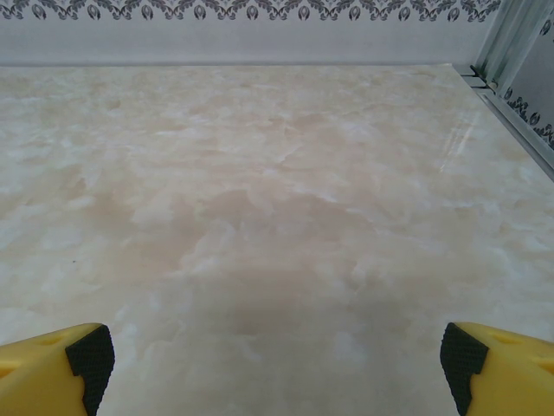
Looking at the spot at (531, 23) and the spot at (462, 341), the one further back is the spot at (531, 23).
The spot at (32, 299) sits 19.0 centimetres from the camera.
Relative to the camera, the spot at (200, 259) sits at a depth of 21.1 centimetres.
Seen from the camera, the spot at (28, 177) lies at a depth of 25.7 centimetres.
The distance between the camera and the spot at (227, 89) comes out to 35.3 centimetres.
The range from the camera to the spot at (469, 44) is 43.2 centimetres.
